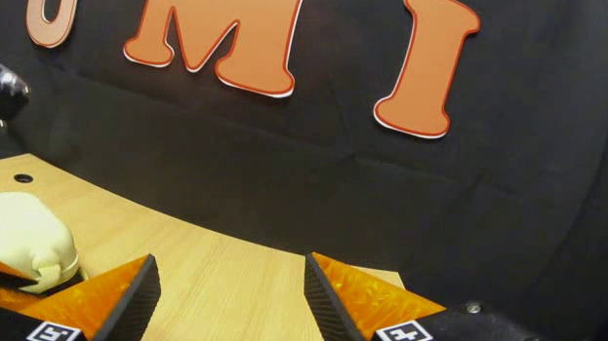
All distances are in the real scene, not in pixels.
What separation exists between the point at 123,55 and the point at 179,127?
21.8cm

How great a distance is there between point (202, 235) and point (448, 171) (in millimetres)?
540

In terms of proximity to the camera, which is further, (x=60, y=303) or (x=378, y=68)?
(x=378, y=68)

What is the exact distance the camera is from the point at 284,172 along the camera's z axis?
0.613 m

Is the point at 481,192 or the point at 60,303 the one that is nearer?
the point at 60,303

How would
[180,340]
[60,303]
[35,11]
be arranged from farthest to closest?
[35,11], [180,340], [60,303]

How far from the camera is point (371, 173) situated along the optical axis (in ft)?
1.975

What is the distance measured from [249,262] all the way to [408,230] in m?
0.341

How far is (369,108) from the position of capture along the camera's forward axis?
0.553 m

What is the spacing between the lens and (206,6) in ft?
1.594

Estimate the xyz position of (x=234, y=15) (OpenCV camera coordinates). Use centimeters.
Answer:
(-11.5, -31.8, 49.2)

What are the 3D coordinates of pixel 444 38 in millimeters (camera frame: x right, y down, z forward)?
(278, -257, 498)

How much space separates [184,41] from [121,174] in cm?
38.6

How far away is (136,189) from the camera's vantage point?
65.9 centimetres

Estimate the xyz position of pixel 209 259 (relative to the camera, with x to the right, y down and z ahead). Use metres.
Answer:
(-0.178, 0.208, 0.588)

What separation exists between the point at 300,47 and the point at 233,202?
378mm

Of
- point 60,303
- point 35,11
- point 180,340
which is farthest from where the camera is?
point 35,11

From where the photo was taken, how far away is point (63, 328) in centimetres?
6.6

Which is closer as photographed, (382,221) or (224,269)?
(224,269)

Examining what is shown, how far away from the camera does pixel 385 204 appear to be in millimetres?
627

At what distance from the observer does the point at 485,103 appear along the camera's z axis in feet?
1.770

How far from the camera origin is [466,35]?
1.619 feet

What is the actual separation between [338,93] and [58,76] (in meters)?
0.658
